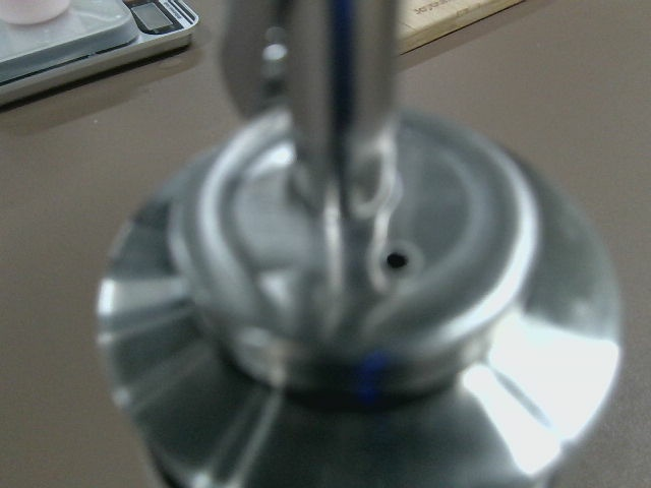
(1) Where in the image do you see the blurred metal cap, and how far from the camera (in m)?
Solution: [356, 275], 0.135 m
